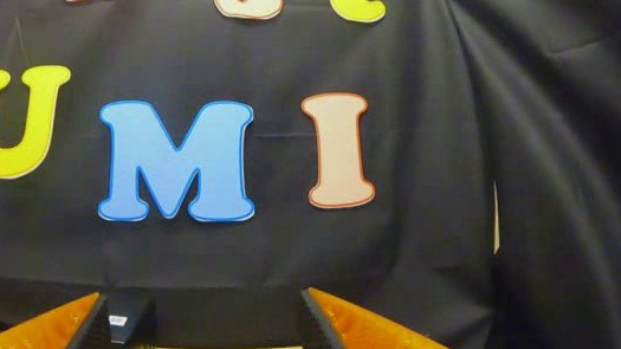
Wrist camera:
Judging by eye, the surface at [58, 157] is 71.1 cm from the camera.
The camera is separated from the surface at [76, 218] by 71.3 cm.
The surface at [433, 182] lies at roughly 92.1 cm from the camera.
The surface at [477, 316] appears at a camera distance of 87.8 cm.
